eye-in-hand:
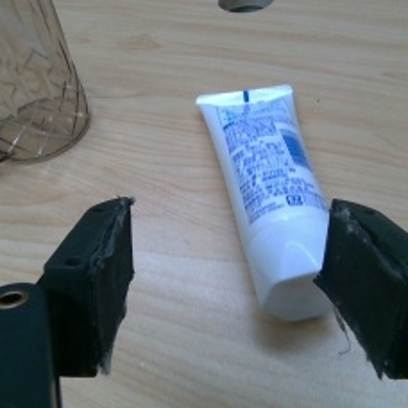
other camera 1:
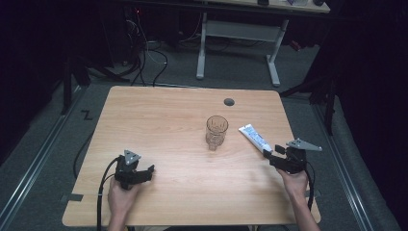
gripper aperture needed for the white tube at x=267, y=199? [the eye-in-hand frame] 1.5in
